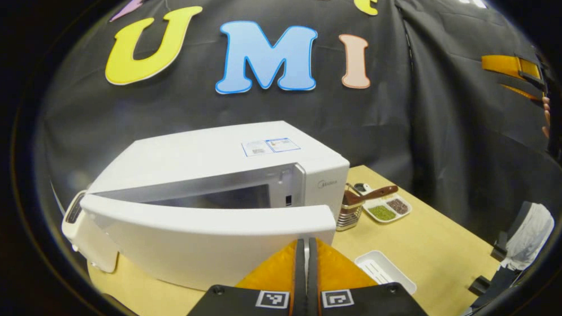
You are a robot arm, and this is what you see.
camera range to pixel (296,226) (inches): 5
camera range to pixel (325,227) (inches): 5
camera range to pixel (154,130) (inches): 18
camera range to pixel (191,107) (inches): 20
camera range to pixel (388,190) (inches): 13
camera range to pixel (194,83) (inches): 19
